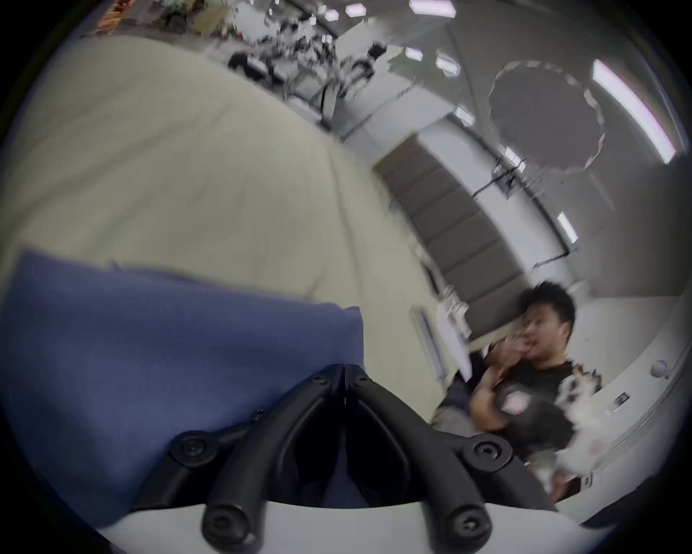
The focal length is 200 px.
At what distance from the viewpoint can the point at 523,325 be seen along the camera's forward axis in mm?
560

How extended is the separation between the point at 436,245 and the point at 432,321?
0.51 metres

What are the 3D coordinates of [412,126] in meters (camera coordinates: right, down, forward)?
(0.897, -2.045, 2.173)

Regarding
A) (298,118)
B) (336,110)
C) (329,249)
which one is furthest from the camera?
(336,110)

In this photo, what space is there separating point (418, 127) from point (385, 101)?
3.335 feet

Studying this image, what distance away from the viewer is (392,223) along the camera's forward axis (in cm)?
65.5

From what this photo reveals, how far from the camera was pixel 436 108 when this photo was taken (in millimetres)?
1952

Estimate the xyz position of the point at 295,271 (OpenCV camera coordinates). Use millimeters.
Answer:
(-49, -7, 195)

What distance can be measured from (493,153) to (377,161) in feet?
25.44

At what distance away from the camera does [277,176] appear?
26.3cm

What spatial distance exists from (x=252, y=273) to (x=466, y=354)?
695 mm

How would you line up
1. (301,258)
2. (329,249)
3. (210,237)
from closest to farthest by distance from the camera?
(210,237) → (301,258) → (329,249)

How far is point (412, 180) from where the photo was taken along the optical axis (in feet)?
3.15

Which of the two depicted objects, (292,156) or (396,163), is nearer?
(292,156)

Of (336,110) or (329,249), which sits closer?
(329,249)

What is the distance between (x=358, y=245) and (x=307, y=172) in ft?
0.58

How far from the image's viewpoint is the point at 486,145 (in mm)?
5496

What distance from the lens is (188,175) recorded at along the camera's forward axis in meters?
0.14

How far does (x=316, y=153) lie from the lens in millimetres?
480

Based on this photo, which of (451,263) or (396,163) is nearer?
(451,263)

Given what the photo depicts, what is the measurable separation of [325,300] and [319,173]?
1.043 feet

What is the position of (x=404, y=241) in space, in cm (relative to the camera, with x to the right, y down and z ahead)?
(19.6, -12.4, 65.8)

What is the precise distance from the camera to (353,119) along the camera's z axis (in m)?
2.87
